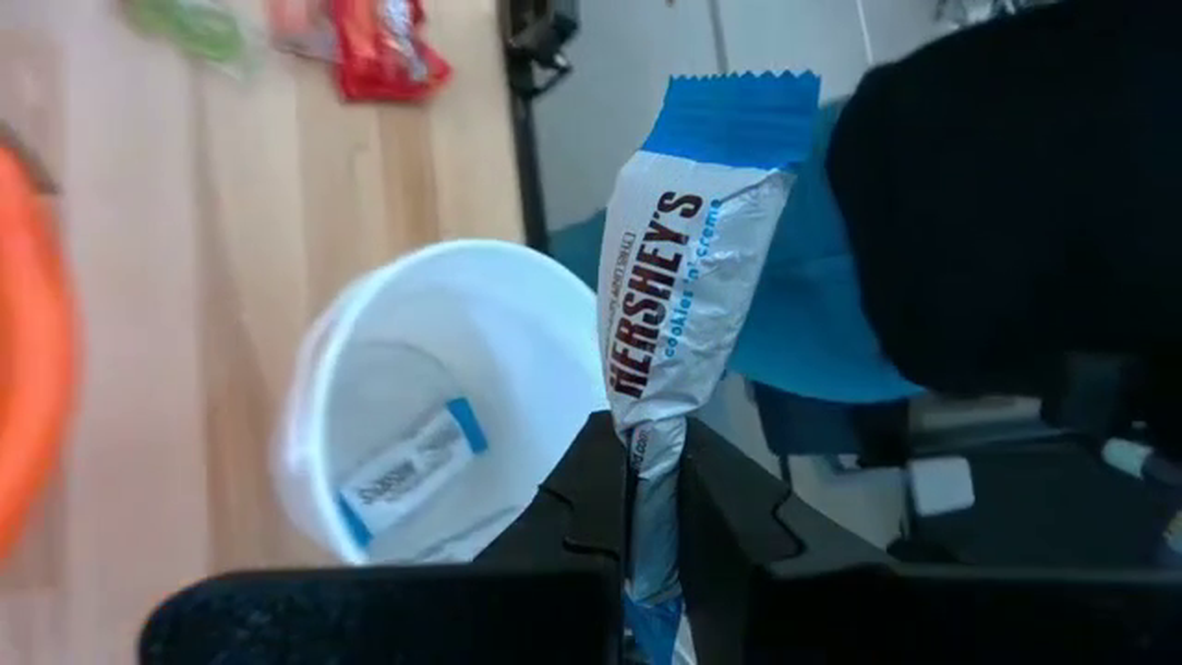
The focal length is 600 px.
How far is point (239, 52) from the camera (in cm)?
29.2
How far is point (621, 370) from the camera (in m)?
0.089
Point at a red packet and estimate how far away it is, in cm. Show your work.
Location: (392, 71)
Endpoints: (340, 50), (433, 50)
Span in pixels = 433 - 340 = 93 px
Actual span ≈ 5.5 cm
Depth = focal length * actual span / span in pixels = 600 * 5.5 / 93 = 35.5 cm
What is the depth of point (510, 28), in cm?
40.7
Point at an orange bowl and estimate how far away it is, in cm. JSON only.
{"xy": [39, 359], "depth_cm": 12.4}
